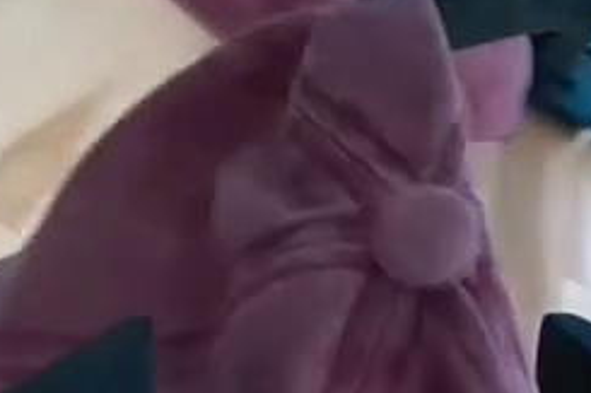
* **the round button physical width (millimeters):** 18
